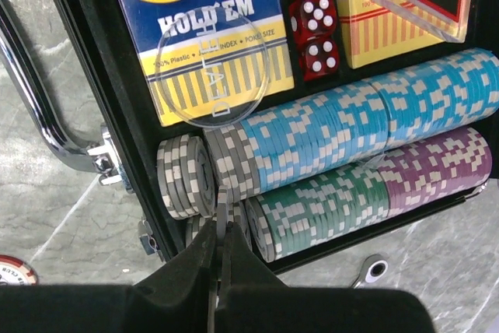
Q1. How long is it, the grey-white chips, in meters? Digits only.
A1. 0.037

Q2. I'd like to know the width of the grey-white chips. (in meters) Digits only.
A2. 0.025

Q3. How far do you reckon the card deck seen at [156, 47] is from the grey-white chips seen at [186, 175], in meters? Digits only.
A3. 0.055

